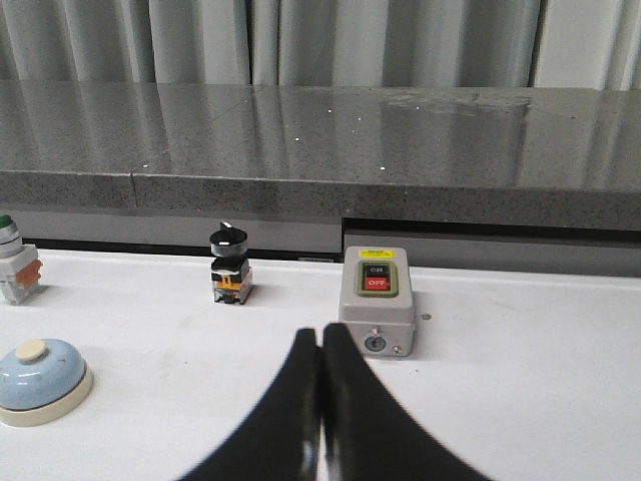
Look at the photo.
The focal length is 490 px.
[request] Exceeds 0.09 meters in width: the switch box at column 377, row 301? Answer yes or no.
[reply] no
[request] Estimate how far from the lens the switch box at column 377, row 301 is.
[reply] About 0.383 meters.
